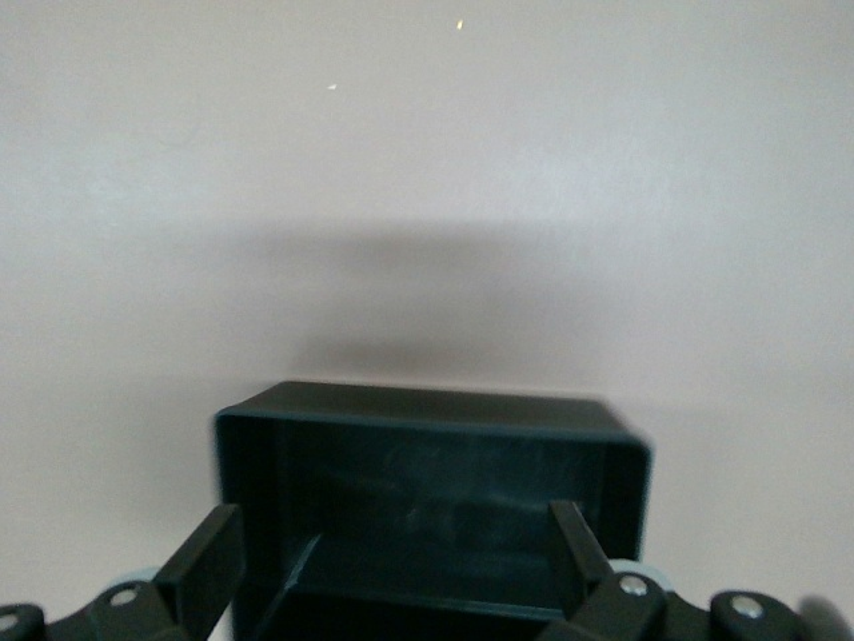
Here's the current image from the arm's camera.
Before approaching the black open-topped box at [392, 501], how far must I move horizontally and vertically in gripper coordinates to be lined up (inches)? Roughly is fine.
left by 1 and down by 6

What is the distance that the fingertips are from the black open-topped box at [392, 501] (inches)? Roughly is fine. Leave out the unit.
14

